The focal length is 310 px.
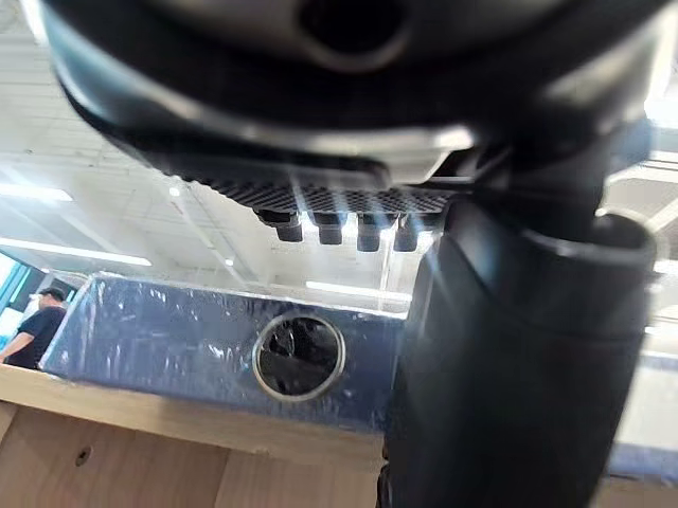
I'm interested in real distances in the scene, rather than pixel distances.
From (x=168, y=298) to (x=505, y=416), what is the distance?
0.142 metres

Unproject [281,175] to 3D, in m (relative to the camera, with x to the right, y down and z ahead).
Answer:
(-0.013, -0.018, 0.059)

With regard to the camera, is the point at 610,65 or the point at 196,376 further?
the point at 196,376

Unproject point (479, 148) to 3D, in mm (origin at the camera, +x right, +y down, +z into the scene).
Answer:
(20, -19, 50)

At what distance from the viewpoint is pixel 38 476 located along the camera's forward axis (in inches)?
7.14

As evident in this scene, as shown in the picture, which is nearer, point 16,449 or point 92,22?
point 92,22

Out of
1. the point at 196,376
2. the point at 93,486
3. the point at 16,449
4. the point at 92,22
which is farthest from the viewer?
the point at 93,486

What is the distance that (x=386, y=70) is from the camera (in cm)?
4.4

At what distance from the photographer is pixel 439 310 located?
0.059 metres

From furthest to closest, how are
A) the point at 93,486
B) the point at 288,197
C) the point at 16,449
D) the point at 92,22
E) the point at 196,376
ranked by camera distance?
1. the point at 93,486
2. the point at 16,449
3. the point at 196,376
4. the point at 288,197
5. the point at 92,22

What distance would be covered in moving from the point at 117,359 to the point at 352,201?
0.430 feet

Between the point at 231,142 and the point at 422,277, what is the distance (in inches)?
1.74

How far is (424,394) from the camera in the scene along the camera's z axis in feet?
0.203

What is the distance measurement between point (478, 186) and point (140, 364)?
0.149 meters

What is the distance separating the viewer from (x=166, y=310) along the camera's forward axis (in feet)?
0.465

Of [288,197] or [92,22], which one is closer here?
[92,22]

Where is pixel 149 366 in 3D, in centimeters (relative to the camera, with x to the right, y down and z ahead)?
(-8.7, 4.2, 13.5)

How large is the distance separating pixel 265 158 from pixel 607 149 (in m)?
0.053

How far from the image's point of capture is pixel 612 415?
0.151 ft

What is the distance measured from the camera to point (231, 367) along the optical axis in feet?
0.443

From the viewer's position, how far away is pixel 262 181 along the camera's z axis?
6.3cm

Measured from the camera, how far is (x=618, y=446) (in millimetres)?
135
